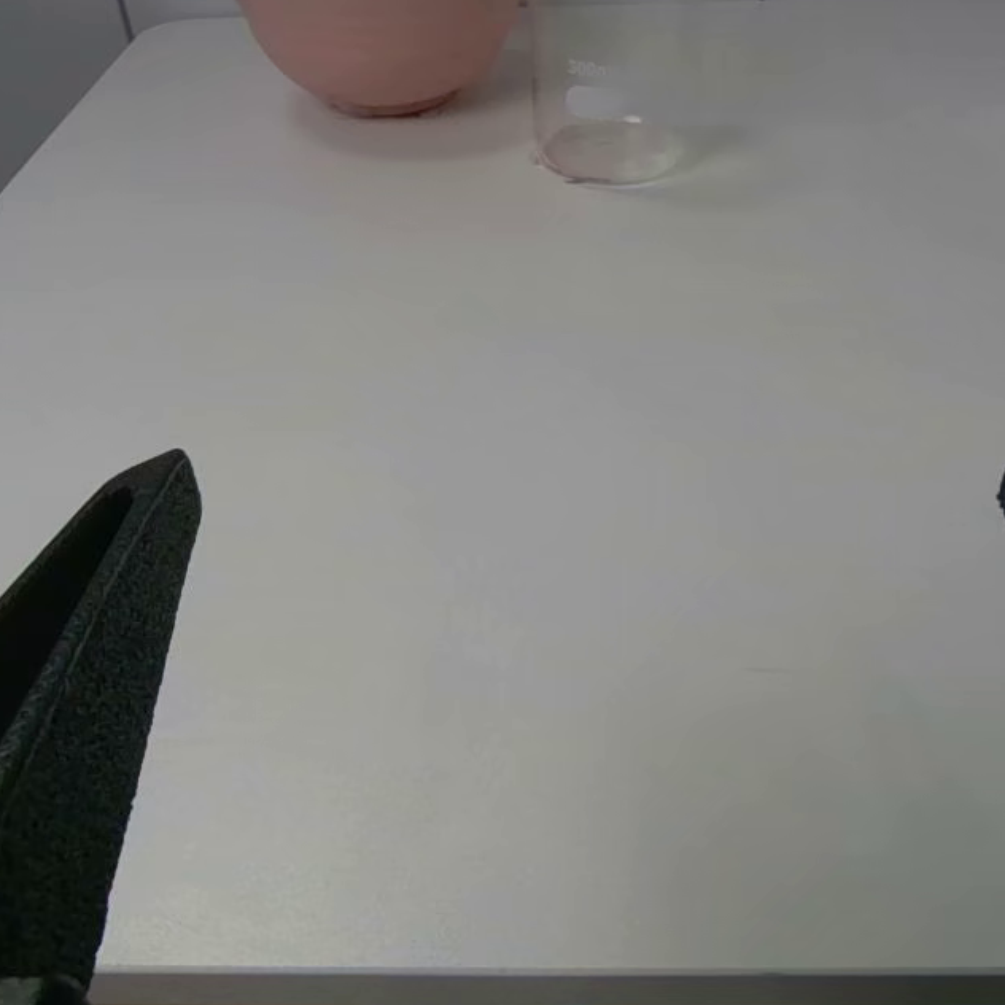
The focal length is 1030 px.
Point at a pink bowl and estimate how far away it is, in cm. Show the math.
Position in the image: (379, 21)
Edges: (252, 31), (508, 31)
Size in the image = 508 − 252 = 256 px
True size ≈ 12.4 cm
Depth = focal length × true size ÷ size in the image = 1030 × 12.4 ÷ 256 = 49.9 cm
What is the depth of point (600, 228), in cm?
43.3
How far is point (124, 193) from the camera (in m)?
0.477
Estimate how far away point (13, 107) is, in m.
0.699
